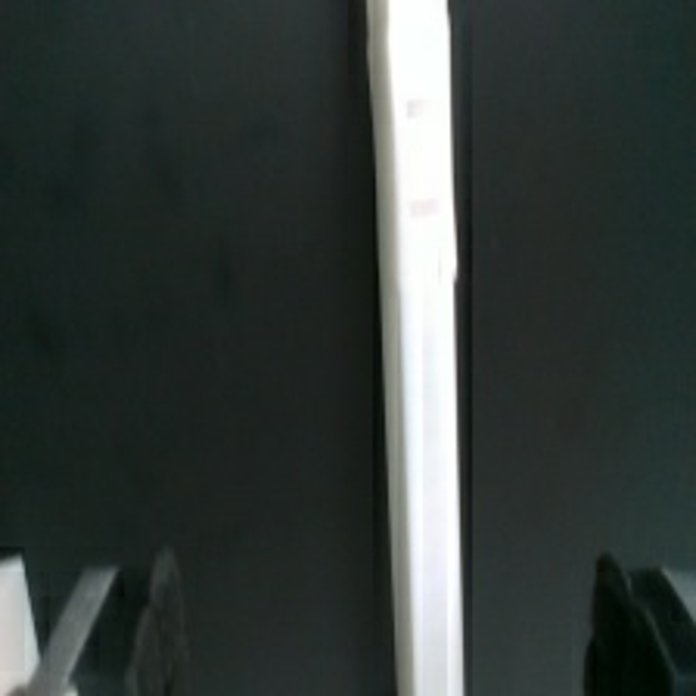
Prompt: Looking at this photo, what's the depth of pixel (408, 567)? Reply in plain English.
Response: Its depth is about 7 in.

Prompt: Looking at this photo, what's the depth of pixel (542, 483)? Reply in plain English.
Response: Its depth is about 9 in.

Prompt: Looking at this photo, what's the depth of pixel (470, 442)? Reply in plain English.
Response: Its depth is about 9 in.

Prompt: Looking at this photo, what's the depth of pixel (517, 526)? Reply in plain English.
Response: Its depth is about 9 in.

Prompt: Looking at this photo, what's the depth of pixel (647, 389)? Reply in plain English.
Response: Its depth is about 9 in.

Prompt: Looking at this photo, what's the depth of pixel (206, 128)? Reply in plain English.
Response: Its depth is about 7 in.

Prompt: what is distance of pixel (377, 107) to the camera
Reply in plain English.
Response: The depth is 7 in.

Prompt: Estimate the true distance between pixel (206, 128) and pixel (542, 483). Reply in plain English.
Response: approx 7 in

